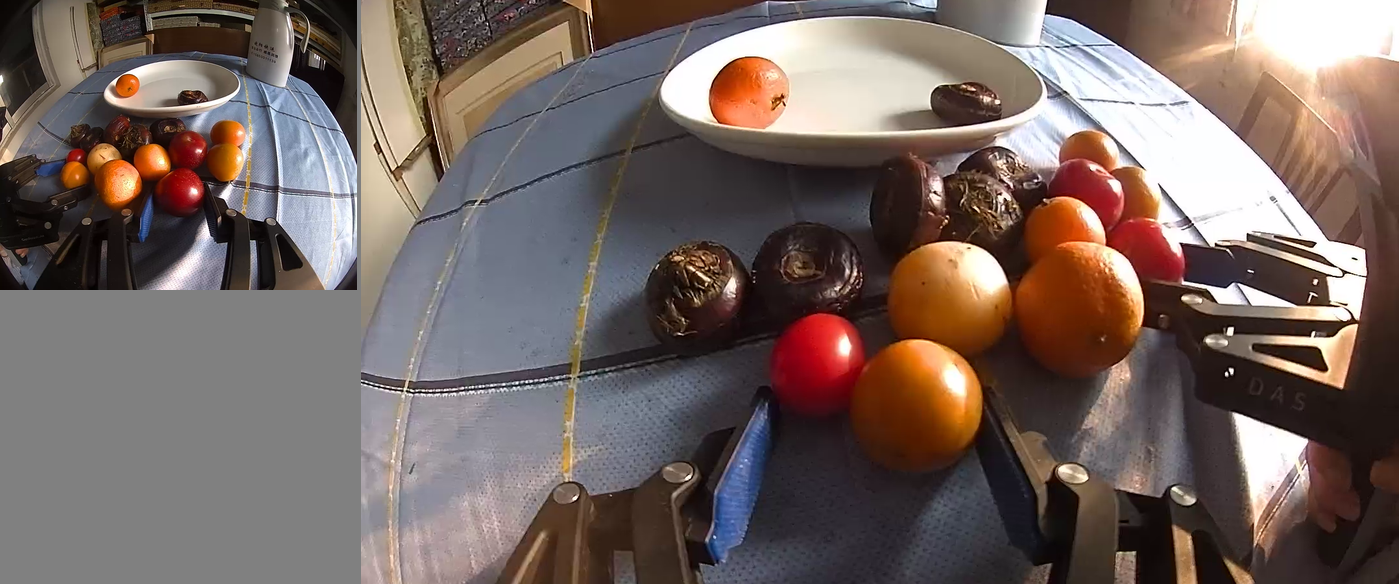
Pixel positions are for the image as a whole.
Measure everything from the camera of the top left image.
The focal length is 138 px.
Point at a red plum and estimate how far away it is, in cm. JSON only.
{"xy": [180, 192], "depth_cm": 9.5}
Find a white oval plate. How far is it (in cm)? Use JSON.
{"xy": [230, 80], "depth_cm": 22.8}
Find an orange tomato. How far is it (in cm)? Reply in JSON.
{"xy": [75, 174], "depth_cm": 11.4}
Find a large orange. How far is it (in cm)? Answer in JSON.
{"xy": [118, 184], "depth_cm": 9.4}
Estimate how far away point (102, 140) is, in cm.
16.1
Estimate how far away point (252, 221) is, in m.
0.071
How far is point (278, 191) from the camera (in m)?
0.117
